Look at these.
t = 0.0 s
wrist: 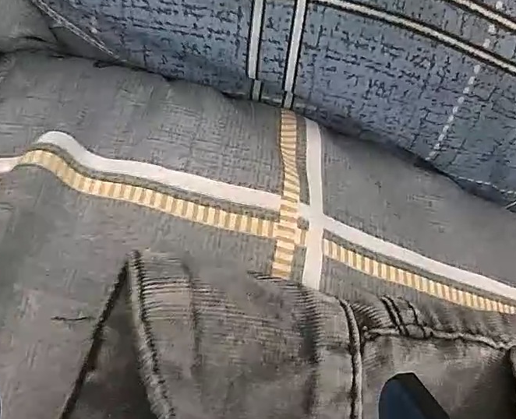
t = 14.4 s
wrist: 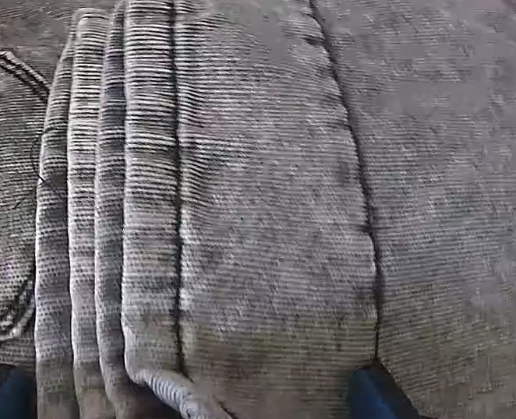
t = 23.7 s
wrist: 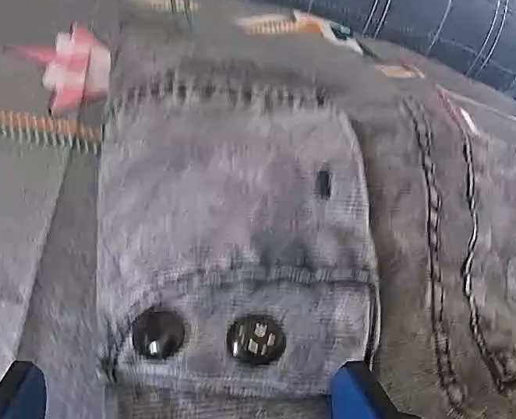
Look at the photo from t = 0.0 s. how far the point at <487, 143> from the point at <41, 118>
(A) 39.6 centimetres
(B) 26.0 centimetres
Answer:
(B) 26.0 centimetres
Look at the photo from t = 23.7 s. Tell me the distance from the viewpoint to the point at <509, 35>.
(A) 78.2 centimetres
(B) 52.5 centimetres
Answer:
(B) 52.5 centimetres
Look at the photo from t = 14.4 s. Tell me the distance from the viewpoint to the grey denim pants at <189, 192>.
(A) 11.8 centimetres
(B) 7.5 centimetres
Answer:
(A) 11.8 centimetres
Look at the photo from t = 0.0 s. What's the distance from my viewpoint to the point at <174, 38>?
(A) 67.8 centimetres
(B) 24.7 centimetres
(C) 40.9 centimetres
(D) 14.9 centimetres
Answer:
(B) 24.7 centimetres
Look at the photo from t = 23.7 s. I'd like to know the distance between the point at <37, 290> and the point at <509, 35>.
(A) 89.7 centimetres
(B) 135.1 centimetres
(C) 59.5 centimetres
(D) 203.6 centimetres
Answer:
(C) 59.5 centimetres
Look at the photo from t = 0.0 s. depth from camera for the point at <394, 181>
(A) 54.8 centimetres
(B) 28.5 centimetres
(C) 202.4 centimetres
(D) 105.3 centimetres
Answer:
(B) 28.5 centimetres
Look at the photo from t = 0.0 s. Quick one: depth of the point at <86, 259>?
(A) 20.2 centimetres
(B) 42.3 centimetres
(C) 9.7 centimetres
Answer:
(A) 20.2 centimetres
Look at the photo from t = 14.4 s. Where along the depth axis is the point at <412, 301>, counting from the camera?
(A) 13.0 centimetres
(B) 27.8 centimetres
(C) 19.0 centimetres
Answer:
(A) 13.0 centimetres
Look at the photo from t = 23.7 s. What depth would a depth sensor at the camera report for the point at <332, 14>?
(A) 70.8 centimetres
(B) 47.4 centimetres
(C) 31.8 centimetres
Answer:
(B) 47.4 centimetres
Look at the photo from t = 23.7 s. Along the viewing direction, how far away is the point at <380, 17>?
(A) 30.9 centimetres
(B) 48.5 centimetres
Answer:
(B) 48.5 centimetres
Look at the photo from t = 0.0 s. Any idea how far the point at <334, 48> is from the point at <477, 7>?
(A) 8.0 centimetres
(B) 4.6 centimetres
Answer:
(A) 8.0 centimetres
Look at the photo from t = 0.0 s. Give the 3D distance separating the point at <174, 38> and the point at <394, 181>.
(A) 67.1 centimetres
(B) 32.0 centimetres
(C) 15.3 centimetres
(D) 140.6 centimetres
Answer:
(C) 15.3 centimetres
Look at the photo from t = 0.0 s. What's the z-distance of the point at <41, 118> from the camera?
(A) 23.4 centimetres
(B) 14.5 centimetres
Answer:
(A) 23.4 centimetres
